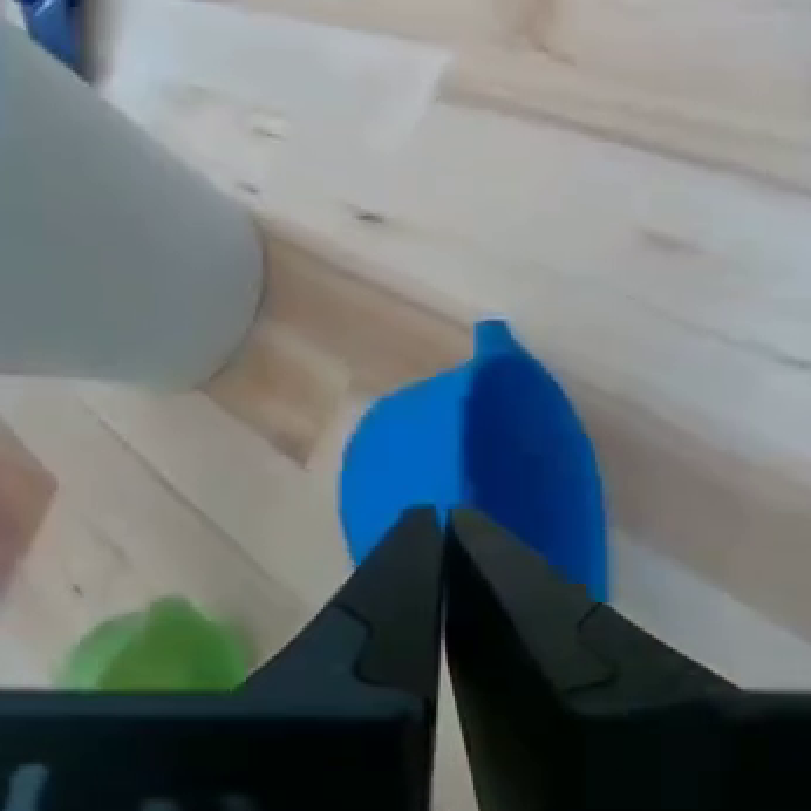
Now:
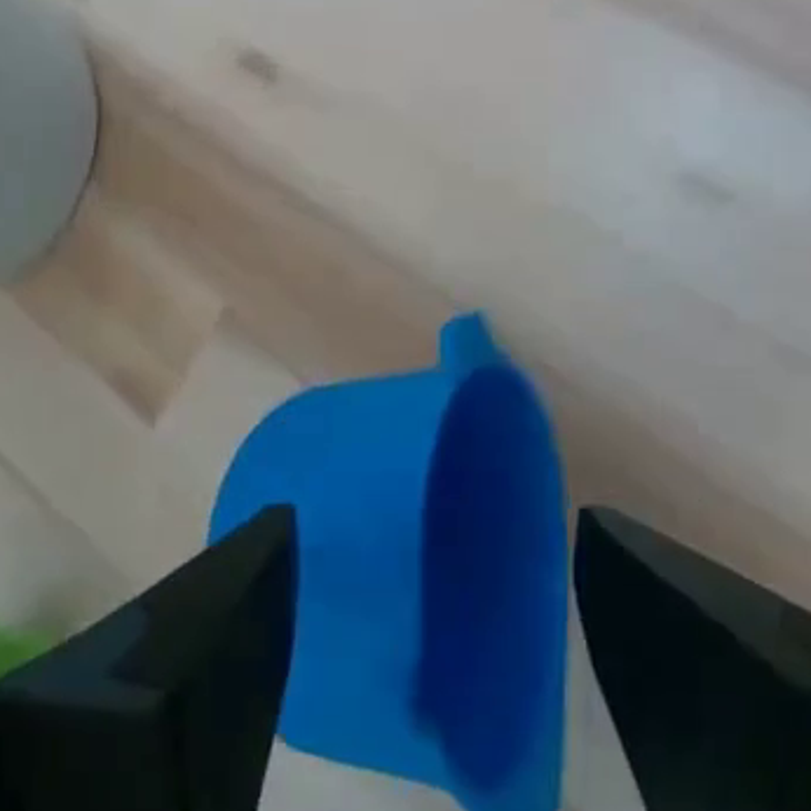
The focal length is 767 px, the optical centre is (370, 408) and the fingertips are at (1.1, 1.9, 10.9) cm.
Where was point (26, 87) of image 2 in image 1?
[220, 247]
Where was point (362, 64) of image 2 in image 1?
[437, 205]
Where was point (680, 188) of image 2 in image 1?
[644, 245]
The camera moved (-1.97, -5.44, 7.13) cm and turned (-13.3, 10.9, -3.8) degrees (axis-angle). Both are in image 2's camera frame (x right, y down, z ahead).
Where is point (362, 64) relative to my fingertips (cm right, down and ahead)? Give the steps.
Same point in image 1: (437, 205)
Lens distortion: small
Without the rotation = (437, 205) rotated by (13.3, -10.9, 3.8) degrees = (310, -2)
Parallax in y = -2 - 64 = -66 px
Pixels from centre = -2 - 408 = -410 px
Depth = (focal length · move down - pixels from centre · move ahead) / parallax = (767 · (-5.44) - (-410) · 7.13) / (-66) = (-4172.48 - (-2923.3)) / (-66) = -1249.18 / (-66) = 18.9 cm
Right of the camera = (x - centre x) · depth / focal length = (362 - 370) · 18.9 / 767 = -0.2 cm
Down from the camera = (y - centre y) · depth / focal length = (64 - 408) · 18.9 / 767 = -8.5 cm
From the fingertips = (right, down, depth) - fingertips = (-0.2, -8.5, 18.9) - (1.1, 1.9, 10.9) = (-1.3, -10.4, 8.0) cm
Between the fingers? no
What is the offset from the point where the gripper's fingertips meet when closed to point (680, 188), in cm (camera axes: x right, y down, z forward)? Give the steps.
Same point in image 1: (644, 245)
Lens distortion: small
Without the rotation = (644, 245) rotated by (13.3, -10.9, 3.8) degrees = (518, 74)
Parallax in x = 518 - 680 = -162 px
Pixels from centre = 518 - 370 = 148 px
Depth = (focal length · move right - pixels from centre · move ahead) / parallax = (767 · (-1.97) - 148 · 7.13) / (-162) = (-1510.99 - 1055.24) / (-162) = -2566.23 / (-162) = 15.8 cm
Right of the camera = (x - centre x) · depth / focal length = (680 - 370) · 15.8 / 767 = 6.4 cm
Down from the camera = (y - centre y) · depth / focal length = (188 - 408) · 15.8 / 767 = -4.5 cm
From the fingertips = (right, down, depth) - fingertips = (6.4, -4.5, 15.8) - (1.1, 1.9, 10.9) = (5.3, -6.4, 4.9) cm
Between the fingers? no
